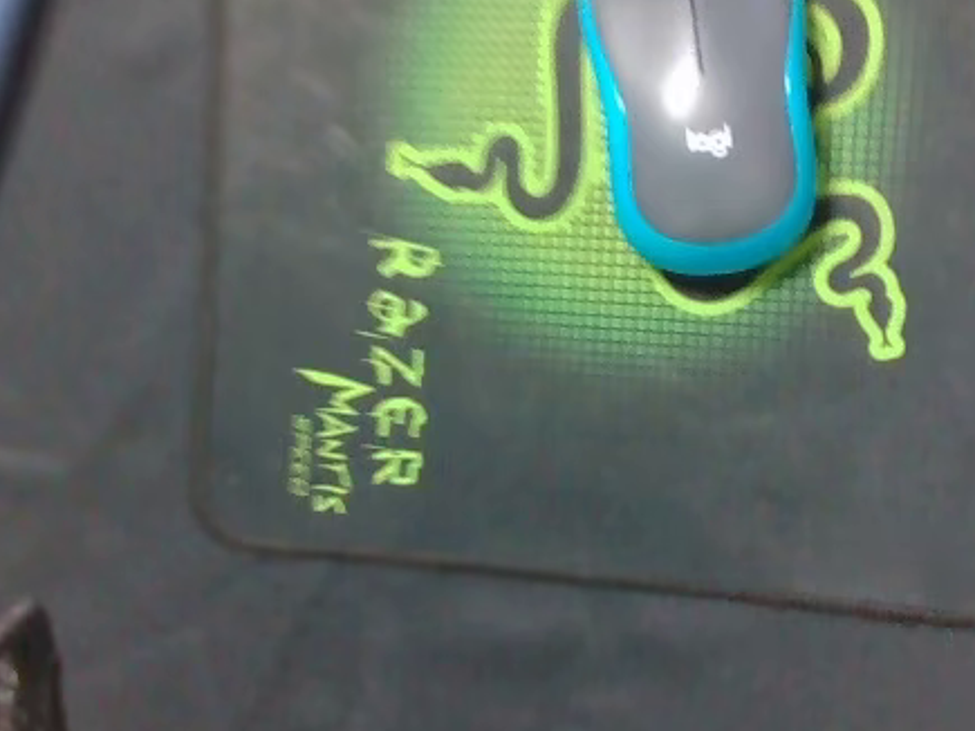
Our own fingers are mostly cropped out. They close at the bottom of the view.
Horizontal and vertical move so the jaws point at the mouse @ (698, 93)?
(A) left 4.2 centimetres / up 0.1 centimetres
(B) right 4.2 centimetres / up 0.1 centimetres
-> (B)
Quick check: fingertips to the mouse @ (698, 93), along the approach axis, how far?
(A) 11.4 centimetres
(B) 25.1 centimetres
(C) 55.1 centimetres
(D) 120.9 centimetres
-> (B)
